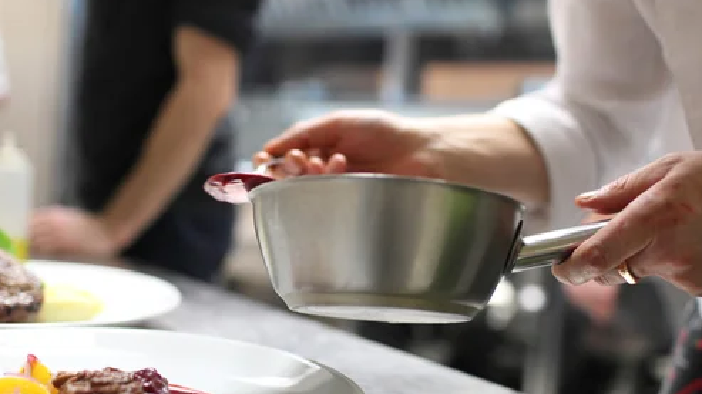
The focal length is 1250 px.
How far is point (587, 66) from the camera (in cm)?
130.3
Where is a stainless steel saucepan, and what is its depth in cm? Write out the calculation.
Pixel: (395, 245)
Endpoints: (258, 239), (588, 236)
Span in the image = √((588 - 258)² + (239 - 236)²) = 330 px
Physical span ≈ 22.1 cm
Depth = focal length × physical span / span in the image = 1250 × 22.1 / 330 = 83.7 cm
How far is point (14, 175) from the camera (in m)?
1.55
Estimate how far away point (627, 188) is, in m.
0.90
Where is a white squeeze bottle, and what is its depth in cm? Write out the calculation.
Pixel: (7, 197)
Endpoints: (9, 131), (16, 256)
Span in the image = √((16 - 9)² + (256 - 131)²) = 125 px
Physical span ≈ 15.5 cm
Depth = focal length × physical span / span in the image = 1250 × 15.5 / 125 = 155.0 cm
